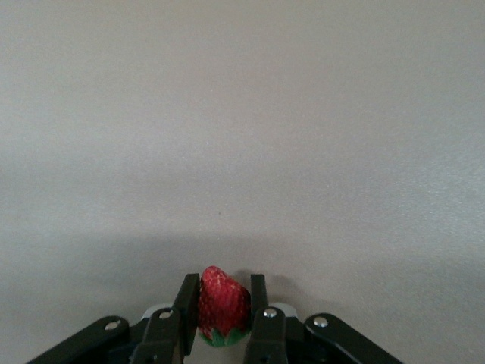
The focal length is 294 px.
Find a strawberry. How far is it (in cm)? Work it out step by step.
Pixel: (222, 305)
Edges: (224, 273), (224, 345)
Size in pixels = 345 - 273 = 72 px
Actual size: about 3.3 cm
Distance from the camera = focal length * actual size / size in pixels = 294 * 3.3 / 72 = 13.5 cm
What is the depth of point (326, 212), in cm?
17.3
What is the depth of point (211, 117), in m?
0.201
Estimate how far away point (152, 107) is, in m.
0.214
